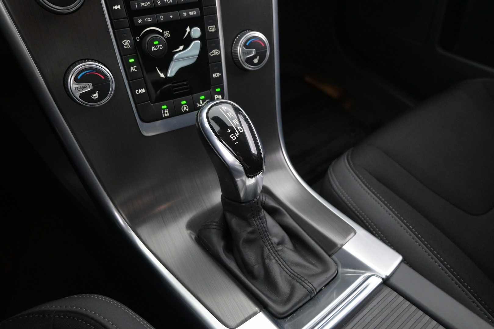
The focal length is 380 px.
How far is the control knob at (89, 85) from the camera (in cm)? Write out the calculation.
Edge pixels: (64, 83), (114, 83)
True size ≈ 5.0 cm
Size in the image = 114 - 64 = 50 px
Depth = focal length × true size / size in the image = 380 × 5.0 / 50 = 38.0 cm
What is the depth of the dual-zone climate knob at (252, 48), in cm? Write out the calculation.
Edge pixels: (250, 30), (250, 70)
True size ≈ 4.7 cm
Size in the image = 70 - 30 = 40 px
Depth = focal length × true size / size in the image = 380 × 4.7 / 40 = 44.6 cm
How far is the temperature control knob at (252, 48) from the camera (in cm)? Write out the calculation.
Edge pixels: (250, 31), (250, 70)
True size ≈ 4.7 cm
Size in the image = 70 - 31 = 39 px
Depth = focal length × true size / size in the image = 380 × 4.7 / 39 = 45.8 cm
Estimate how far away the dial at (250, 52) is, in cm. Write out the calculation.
Edge pixels: (250, 30), (250, 70)
True size ≈ 4.7 cm
Size in the image = 70 - 30 = 40 px
Depth = focal length × true size / size in the image = 380 × 4.7 / 40 = 44.6 cm
